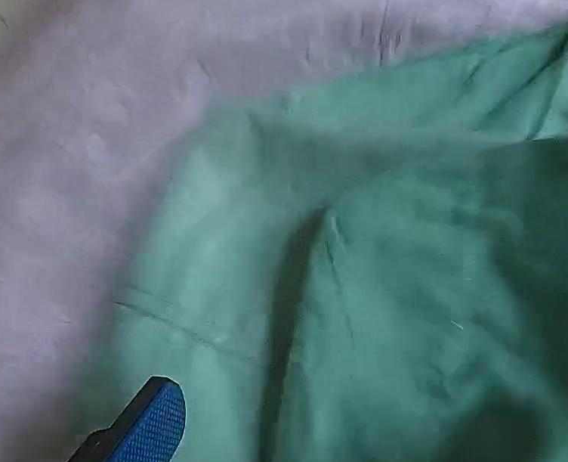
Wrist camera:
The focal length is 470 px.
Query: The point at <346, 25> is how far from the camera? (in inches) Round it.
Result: About 9 inches.
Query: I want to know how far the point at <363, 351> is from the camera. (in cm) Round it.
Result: About 14 centimetres.
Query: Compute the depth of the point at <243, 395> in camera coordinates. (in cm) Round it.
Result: About 16 centimetres.
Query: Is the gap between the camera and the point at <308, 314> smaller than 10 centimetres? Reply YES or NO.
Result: NO.
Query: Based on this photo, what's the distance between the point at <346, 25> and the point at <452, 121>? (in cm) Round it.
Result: About 9 centimetres.
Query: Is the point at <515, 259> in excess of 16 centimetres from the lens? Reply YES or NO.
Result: NO.
